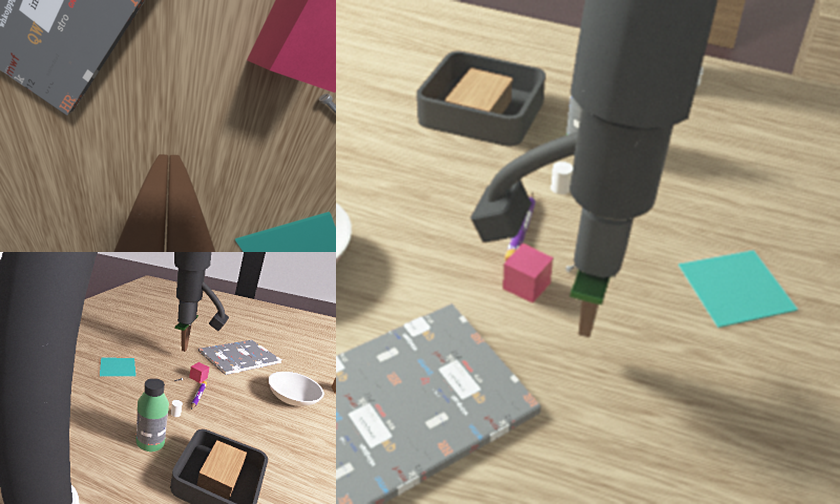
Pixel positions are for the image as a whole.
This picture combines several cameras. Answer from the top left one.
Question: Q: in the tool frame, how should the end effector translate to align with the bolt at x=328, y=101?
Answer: right 9.0cm, up 3.0cm

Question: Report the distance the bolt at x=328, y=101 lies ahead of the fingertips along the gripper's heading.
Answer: ~1.8cm

